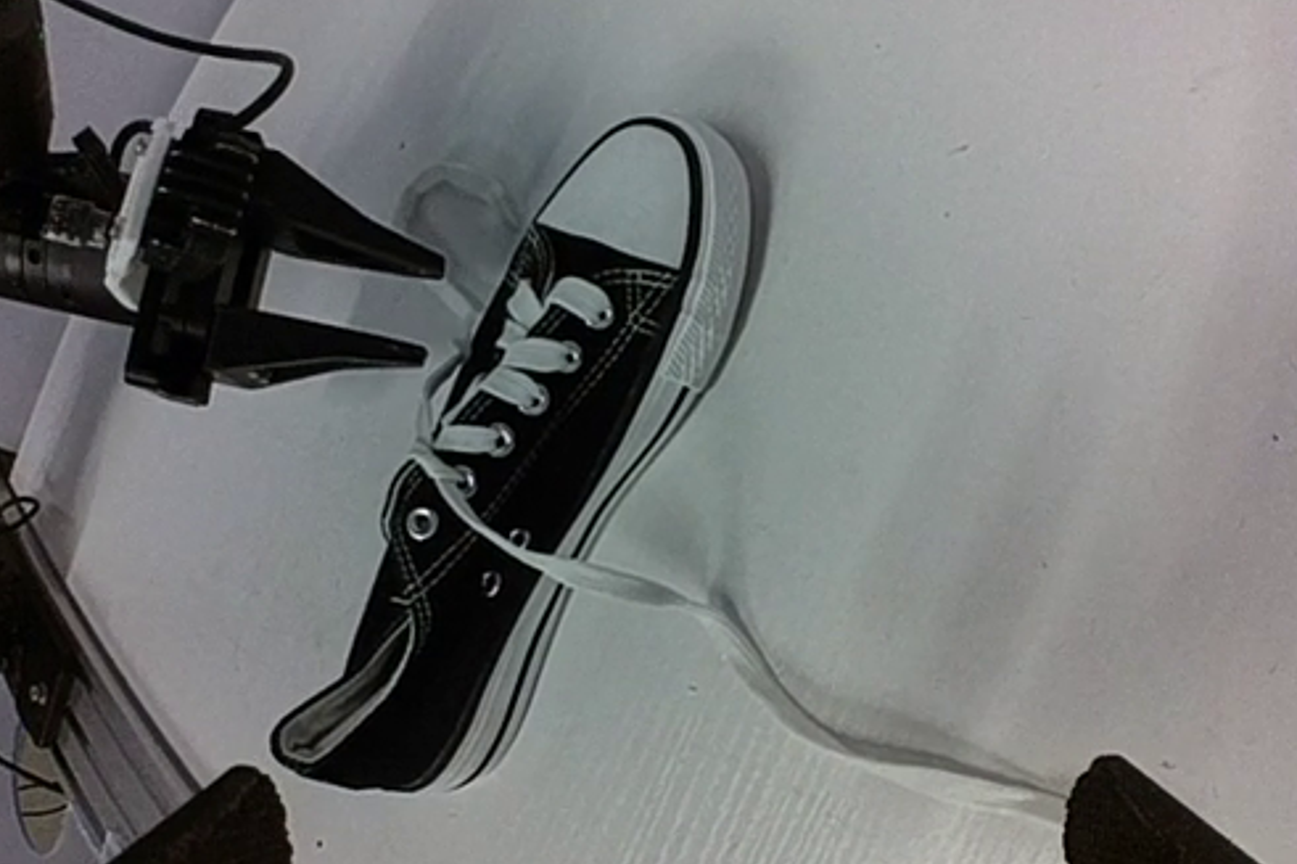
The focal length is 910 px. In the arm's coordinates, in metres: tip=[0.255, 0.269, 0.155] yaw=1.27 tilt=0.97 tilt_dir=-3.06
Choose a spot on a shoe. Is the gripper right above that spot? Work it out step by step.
Shoe: pixel (526, 521)
Going straight down, the gripper lands at: (970, 755)
Gap right in the picture: about -0.121 m
Gap up in the picture: about 0.074 m
Picture right, in the arm's axes = (cos(yaw), sin(yaw)) = (cos(1.27), sin(1.27)) = (0.296, 0.955)
Picture up, in the arm's axes = (-sin(yaw), cos(yaw)) = (-0.955, 0.296)
Move = gap right * picture right + gap up * picture up = -0.121 * (0.296, 0.955) + 0.074 * (-0.955, 0.296) = (-0.106, -0.094) m
Target = tip + move = (0.255, 0.269) + (-0.106, -0.094) = (0.149, 0.175) m
Length of the move = sqrt((-0.106)^2 + (-0.094)^2) = 0.142 m
Lined up (within 0.02 m)? 0.142 >= 0.02, so no
